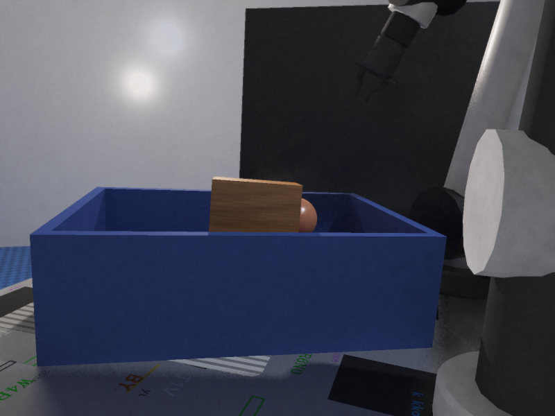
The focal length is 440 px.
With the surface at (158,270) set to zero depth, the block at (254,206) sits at 7.8 cm.
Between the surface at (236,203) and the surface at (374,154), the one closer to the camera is the surface at (236,203).
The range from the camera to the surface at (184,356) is 40.8 cm.
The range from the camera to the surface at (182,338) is 40.5 cm.
